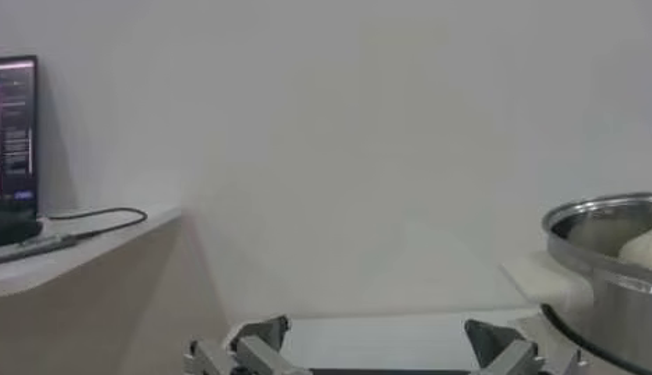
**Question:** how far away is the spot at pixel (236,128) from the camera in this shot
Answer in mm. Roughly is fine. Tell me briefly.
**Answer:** 722 millimeters.

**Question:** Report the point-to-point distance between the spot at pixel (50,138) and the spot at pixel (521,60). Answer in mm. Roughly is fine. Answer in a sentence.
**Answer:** The distance is about 737 millimeters.

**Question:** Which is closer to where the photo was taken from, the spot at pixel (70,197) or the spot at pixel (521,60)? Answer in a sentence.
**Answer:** The spot at pixel (521,60) sits closer.

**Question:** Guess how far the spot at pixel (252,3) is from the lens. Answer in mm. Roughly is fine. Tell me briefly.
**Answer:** Roughly 697 millimeters from the viewpoint.

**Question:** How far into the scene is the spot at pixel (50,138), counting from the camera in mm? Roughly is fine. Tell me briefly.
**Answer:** 766 millimeters from the camera.

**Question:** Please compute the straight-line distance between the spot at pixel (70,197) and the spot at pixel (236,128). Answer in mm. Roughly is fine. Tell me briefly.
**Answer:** ~299 millimeters

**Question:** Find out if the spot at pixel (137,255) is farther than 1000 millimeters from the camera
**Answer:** no

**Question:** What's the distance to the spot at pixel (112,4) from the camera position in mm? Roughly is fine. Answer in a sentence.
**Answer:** Its depth is about 727 millimeters.

